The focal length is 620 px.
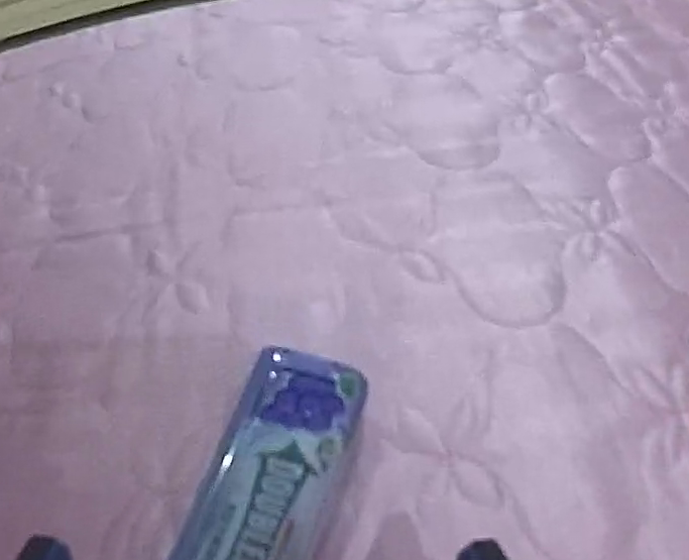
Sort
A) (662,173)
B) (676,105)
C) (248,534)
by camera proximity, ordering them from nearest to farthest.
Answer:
(248,534) → (662,173) → (676,105)

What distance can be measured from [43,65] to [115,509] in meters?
0.28

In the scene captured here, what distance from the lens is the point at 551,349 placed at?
0.18 m

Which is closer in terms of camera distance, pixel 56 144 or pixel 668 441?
pixel 668 441

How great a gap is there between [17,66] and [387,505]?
329 millimetres

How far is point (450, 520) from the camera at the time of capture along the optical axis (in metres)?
0.15

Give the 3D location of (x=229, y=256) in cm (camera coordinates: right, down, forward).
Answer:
(-3.9, -0.8, 20.9)

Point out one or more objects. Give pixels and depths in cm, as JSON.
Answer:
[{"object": "pink quilt", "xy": [460, 223], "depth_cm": 21.8}]

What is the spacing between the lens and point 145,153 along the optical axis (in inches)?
9.87

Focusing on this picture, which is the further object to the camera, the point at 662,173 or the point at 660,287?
the point at 662,173

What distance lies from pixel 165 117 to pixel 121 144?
2.5 centimetres

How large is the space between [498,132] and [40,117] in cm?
21.8

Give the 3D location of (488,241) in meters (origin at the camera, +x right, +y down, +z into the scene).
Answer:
(0.050, -0.014, 0.212)

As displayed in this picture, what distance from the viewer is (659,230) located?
0.22m

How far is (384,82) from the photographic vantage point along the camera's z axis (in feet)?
0.93

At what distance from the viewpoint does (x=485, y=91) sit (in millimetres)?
278

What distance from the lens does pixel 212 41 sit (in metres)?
0.32

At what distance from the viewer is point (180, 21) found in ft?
1.10
